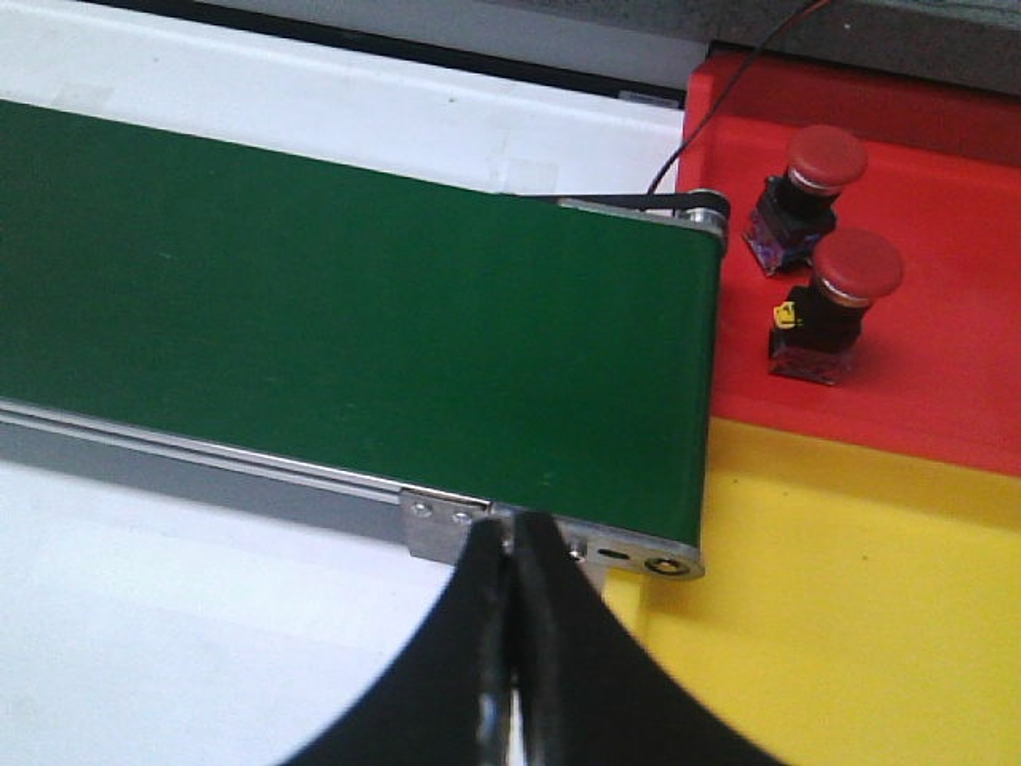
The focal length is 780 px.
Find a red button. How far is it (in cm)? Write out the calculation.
Pixel: (852, 259)
Edges: (823, 239), (895, 287)
Apparent size = √((895 - 823)² + (287 - 239)²) = 87 px
Real size ≈ 3.6 cm
Distance = focal length · real size / apparent size = 780 · 3.6 / 87 = 32.3 cm
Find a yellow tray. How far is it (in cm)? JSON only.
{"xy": [849, 629], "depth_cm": 33.4}
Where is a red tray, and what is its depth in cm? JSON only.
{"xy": [930, 390], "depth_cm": 39.9}
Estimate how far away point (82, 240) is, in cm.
34.0
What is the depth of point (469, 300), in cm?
33.4
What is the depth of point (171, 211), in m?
0.351
